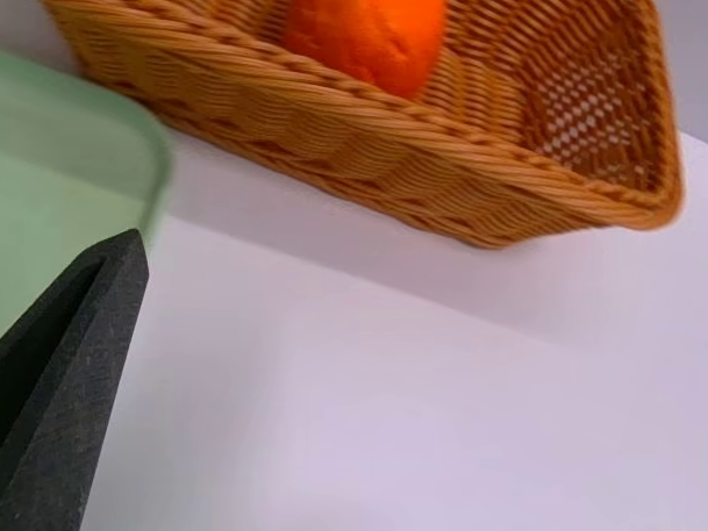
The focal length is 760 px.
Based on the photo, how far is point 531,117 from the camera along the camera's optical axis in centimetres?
42.4

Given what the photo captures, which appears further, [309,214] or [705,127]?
[705,127]

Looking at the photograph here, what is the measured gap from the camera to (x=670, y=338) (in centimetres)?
40.0

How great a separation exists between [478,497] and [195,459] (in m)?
0.12

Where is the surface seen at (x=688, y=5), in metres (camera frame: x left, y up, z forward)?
(-0.196, 0.153, 0.441)

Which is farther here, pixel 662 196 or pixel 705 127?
pixel 705 127

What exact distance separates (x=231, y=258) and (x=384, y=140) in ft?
0.27

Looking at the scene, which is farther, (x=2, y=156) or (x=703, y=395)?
(x=703, y=395)

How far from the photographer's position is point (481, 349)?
1.136 ft

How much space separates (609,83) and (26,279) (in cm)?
29.1

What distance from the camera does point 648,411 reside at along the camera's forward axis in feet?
1.20

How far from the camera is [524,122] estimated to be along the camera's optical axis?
423 mm

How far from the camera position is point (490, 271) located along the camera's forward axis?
374mm

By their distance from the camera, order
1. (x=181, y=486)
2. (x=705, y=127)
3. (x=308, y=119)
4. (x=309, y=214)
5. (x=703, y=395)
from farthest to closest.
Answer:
(x=705, y=127), (x=703, y=395), (x=309, y=214), (x=308, y=119), (x=181, y=486)

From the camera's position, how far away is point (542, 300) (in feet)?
1.24

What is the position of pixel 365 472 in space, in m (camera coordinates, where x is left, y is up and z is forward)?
(-0.005, -0.081, 0.293)

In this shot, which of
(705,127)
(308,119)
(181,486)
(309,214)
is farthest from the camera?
(705,127)

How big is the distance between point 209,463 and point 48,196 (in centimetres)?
12.3

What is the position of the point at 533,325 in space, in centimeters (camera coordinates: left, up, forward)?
(-8.7, -3.0, 36.6)

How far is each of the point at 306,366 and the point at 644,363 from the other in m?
0.18

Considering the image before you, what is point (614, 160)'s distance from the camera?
0.36 m

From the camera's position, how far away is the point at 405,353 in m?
0.33

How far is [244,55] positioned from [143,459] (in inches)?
5.68
